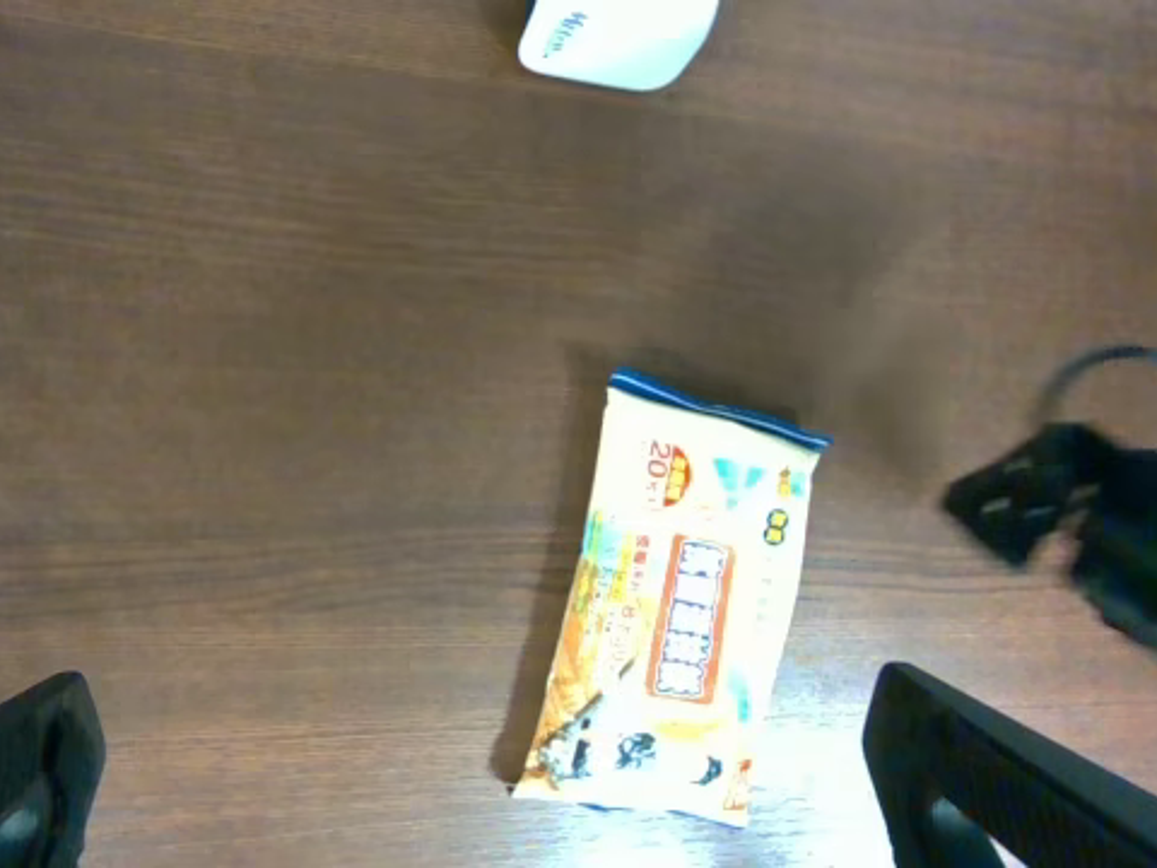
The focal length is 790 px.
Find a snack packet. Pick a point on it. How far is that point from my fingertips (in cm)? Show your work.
Where the fingertips would meet: pixel (479, 713), depth ≈ 9.5 cm
Snack packet: pixel (676, 618), depth ≈ 43.5 cm
Ahead = object depth - fingertip depth = 43.5 - 9.5 = 34.0 cm
Right of the fingertips ≈ 10.6 cm
Down from the fingertips ≈ 6.7 cm
Straight-line distance = √(ahead² + right² + down²) = √(34.0² + 10.6² + 6.7²) = 36.2 cm
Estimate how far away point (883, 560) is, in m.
0.469
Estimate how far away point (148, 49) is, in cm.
37.4
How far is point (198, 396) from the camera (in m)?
0.377
